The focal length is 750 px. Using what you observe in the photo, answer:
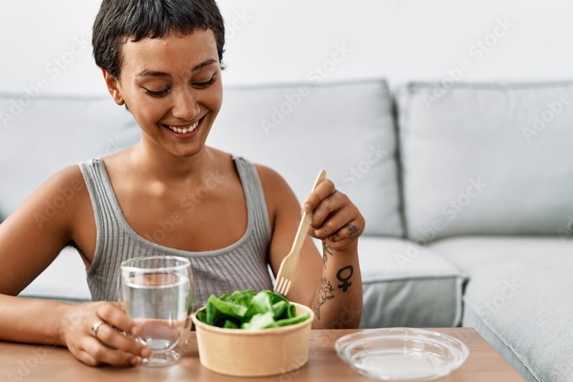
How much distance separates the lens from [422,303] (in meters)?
1.94

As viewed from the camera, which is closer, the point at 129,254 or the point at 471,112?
the point at 129,254

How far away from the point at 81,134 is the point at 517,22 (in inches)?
63.6

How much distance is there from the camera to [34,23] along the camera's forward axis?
9.01 ft

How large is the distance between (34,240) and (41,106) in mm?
1359

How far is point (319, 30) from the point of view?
2.79 m

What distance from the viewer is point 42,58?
2.75 meters

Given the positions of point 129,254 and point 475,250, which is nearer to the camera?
point 129,254

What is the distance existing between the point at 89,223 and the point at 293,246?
0.47 meters

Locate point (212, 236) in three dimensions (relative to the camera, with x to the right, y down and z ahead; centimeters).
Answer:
(-14, 8, 139)

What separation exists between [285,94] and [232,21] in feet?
1.47

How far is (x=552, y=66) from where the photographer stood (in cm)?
282

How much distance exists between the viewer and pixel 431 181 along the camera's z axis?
247cm

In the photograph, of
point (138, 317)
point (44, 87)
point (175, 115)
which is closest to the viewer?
point (138, 317)

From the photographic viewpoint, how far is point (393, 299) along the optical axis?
193 cm

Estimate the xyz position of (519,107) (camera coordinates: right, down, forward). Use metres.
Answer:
(0.76, -0.27, 2.51)

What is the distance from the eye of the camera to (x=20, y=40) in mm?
2749

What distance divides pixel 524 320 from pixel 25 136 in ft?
5.40

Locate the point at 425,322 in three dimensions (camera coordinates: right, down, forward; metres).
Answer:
(0.36, 0.34, 1.94)

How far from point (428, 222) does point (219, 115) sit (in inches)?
29.9

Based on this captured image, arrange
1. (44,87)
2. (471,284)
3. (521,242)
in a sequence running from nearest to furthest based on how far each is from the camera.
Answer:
1. (471,284)
2. (521,242)
3. (44,87)

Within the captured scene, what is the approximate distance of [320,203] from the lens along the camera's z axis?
40.6 inches

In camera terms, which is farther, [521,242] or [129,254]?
[521,242]
